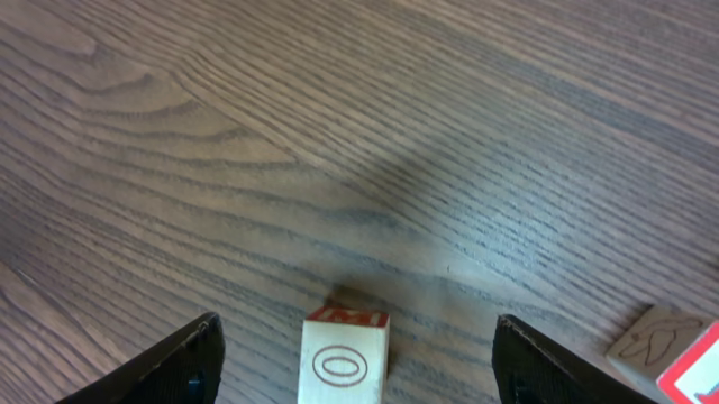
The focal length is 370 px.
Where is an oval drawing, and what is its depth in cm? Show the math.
Pixel: (338, 363)
Edge pixels: (312, 366), (366, 366)
Size in pixels = 366 - 312 = 54 px
Actual size ≈ 1.9 cm
Depth = focal length × actual size / size in pixels = 370 × 1.9 / 54 = 13.0 cm
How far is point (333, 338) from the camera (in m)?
0.129
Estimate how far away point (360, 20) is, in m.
0.178
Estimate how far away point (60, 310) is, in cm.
17.8
